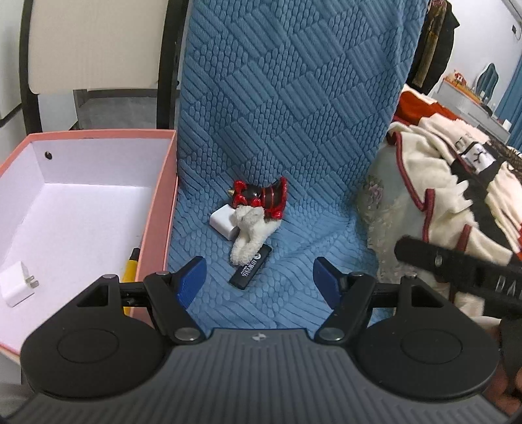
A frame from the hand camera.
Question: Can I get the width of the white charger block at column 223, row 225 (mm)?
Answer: 48 millimetres.

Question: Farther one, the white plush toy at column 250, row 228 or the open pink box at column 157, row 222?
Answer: The white plush toy.

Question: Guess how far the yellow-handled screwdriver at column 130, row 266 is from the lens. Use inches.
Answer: 11 inches.

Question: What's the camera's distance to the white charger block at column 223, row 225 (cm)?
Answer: 37 centimetres.

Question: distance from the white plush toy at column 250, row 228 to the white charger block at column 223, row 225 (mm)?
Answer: 43 millimetres.

